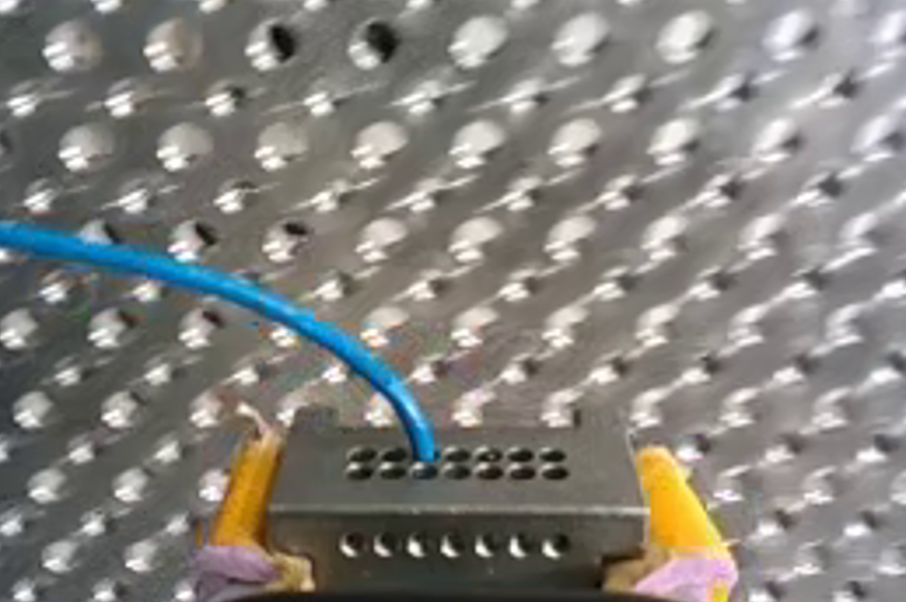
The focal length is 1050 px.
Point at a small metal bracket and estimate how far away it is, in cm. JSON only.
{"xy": [505, 516], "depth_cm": 11.2}
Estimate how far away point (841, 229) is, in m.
0.22
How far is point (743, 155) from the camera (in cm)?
21.1
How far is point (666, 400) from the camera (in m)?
0.23
